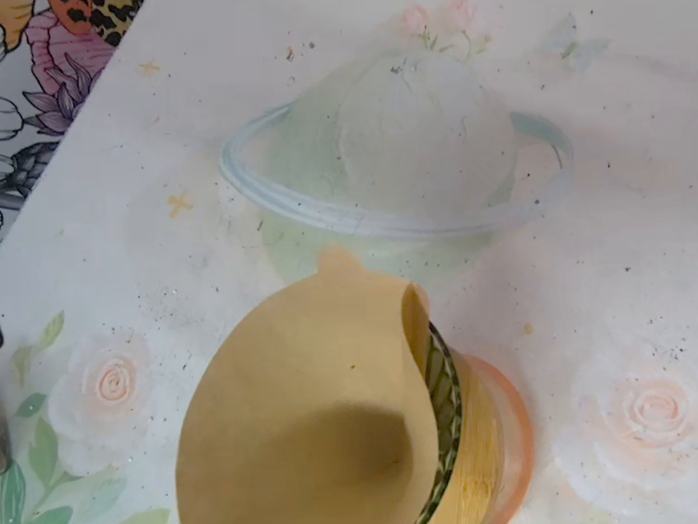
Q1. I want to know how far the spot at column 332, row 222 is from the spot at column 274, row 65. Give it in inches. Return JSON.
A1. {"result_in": 5.9}

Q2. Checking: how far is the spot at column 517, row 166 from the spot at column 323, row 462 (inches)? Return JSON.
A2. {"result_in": 8.8}

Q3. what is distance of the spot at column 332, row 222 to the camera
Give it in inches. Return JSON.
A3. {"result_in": 16.5}

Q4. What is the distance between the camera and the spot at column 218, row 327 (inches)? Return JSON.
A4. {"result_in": 17.3}

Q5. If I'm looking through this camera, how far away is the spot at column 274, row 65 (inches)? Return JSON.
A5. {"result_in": 19.3}

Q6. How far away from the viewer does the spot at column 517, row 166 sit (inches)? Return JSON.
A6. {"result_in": 14.1}

